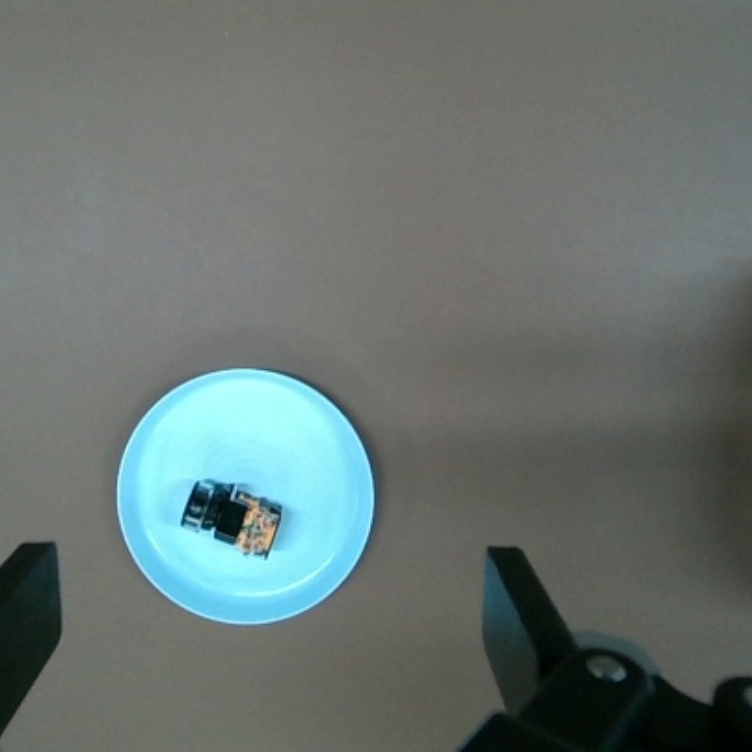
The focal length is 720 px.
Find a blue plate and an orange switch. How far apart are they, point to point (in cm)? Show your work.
Blue plate: at (311, 455), depth: about 52.9 cm
Orange switch: at (233, 518), depth: about 50.6 cm
Gap across the image: about 6.8 cm
Depth gap = 52.9 - 50.6 = 2.3 cm
Total distance = sqrt(gap across the image^2 + depth gap^2) = sqrt(6.8^2 + 2.3^2) = 7.2 cm
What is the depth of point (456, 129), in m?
0.52
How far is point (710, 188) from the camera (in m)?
0.52
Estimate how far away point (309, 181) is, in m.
0.53
